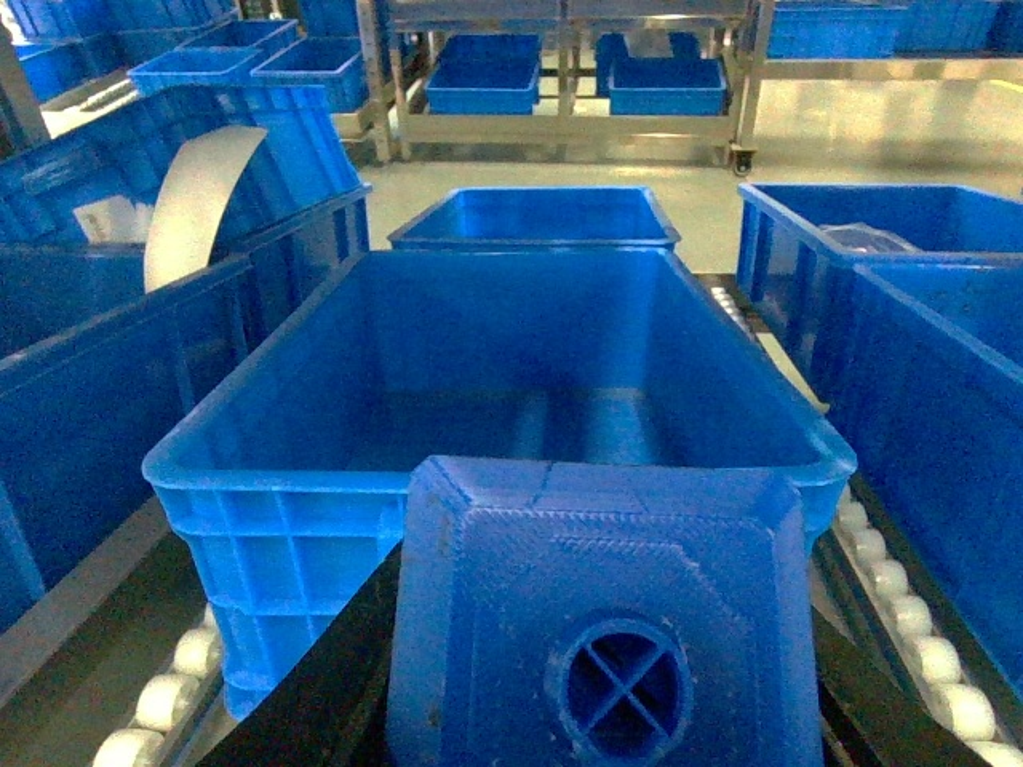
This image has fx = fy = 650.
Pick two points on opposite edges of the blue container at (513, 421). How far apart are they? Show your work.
Real size ~ 33.4 cm
Opposite edges: (172, 526), (755, 348)
Size in the image = sqrt((755 - 172)**2 + (526 - 348)**2) = 610 px
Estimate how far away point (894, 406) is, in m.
0.516
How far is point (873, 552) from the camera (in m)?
0.487
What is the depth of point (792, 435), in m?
0.327
